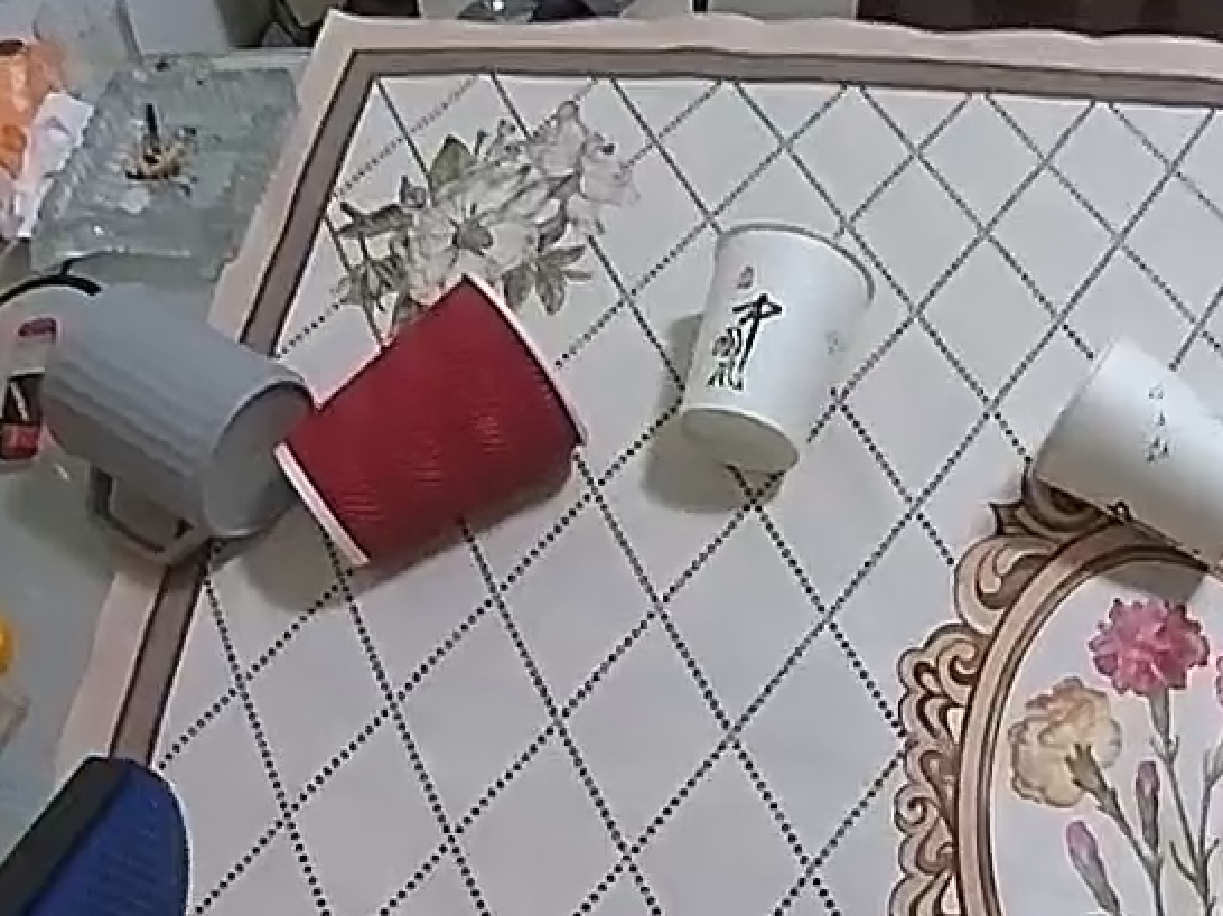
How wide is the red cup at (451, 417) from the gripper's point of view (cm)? The red cup at (451, 417): about 7.8 centimeters.
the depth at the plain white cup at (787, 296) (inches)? Close to 22.2 inches.
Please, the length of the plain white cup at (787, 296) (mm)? It's 101 millimeters long.
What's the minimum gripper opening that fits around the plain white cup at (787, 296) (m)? It measures about 0.063 meters.
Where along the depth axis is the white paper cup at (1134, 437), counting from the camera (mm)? It's 521 millimeters away.
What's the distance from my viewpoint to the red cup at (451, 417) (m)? I'd estimate 0.529 meters.
